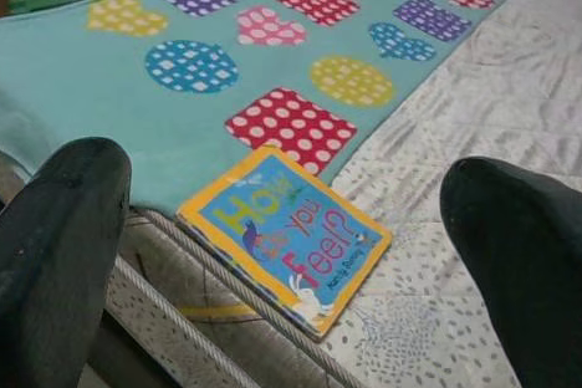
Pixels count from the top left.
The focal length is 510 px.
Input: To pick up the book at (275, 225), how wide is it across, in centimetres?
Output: approximately 18.7 centimetres
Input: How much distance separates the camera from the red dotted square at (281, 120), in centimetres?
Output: approximately 68.3 centimetres
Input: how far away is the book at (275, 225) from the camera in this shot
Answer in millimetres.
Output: approximately 542 millimetres
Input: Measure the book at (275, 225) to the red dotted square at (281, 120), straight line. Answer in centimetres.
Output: approximately 18.5 centimetres
